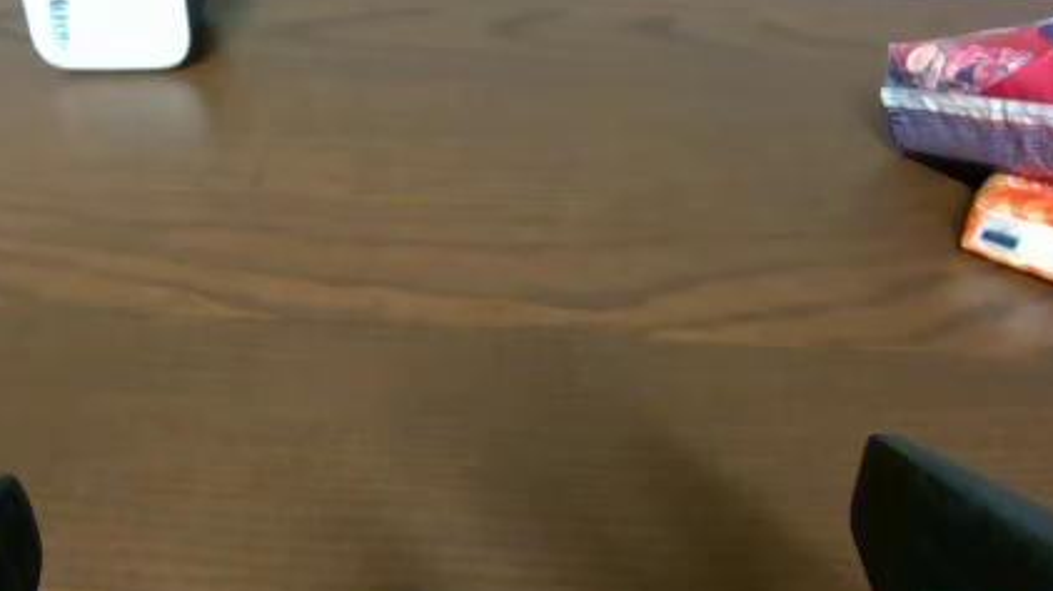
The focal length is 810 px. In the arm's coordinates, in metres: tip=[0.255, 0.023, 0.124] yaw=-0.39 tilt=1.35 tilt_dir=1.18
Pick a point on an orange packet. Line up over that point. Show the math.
Orange packet: pixel (1049, 225)
Where the gripper would land: below the picture
Error right in the picture ~ 0.247 m
Error up in the picture ~ 0.200 m
Picture right, in the arm's axes = (cos(yaw), sin(yaw)) = (cos(-0.39), sin(-0.39)) = (0.925, -0.380)
Picture up, in the arm's axes = (-sin(yaw), cos(yaw)) = (0.380, 0.925)
Move = error right * picture right + error up * picture up = 0.247 * (0.925, -0.380) + 0.200 * (0.380, 0.925) = (0.304, 0.091) m
New position = tip + move = (0.255, 0.023) + (0.304, 0.091) = (0.559, 0.114) m
Length of the move = sqrt(0.304**2 + 0.091**2) = 0.317 m
Lined up before moving (within 0.02 m)? 0.317 >= 0.02, so no
